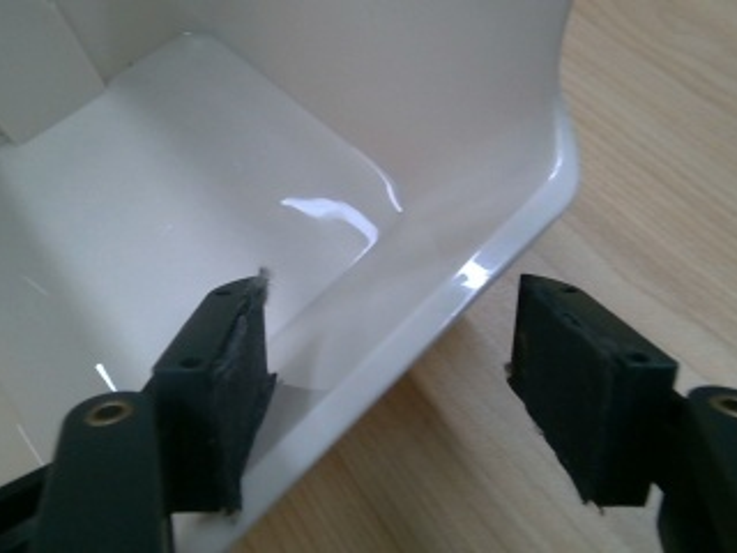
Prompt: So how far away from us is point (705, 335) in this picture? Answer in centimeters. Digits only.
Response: 14.3

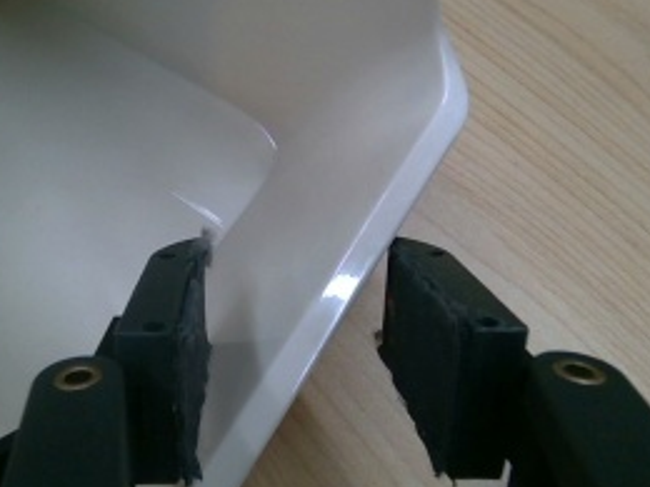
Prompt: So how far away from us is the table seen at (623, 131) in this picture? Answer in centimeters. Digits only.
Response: 18.9

